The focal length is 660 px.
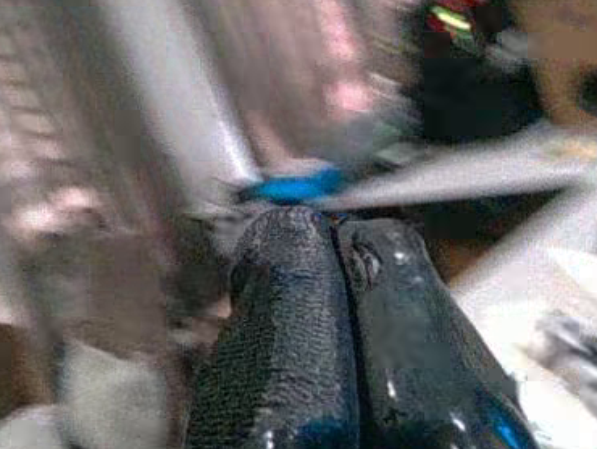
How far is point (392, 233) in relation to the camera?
0.282ft

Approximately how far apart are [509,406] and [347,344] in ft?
0.05

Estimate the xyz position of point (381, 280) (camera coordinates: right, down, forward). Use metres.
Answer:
(0.009, 0.006, 0.077)

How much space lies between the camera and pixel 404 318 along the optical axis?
0.230 feet

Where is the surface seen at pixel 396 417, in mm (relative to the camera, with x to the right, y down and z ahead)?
(9, 18, 62)

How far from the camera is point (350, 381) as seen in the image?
0.214 ft

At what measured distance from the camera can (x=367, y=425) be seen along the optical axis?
6.4 cm

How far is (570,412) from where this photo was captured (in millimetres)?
530

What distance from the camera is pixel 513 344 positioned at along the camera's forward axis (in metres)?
0.64

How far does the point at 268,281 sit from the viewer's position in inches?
2.89

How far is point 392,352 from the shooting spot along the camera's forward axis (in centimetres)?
6.7

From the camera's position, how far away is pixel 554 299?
0.66 meters

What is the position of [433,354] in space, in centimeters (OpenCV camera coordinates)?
(1.3, 1.3, 6.6)
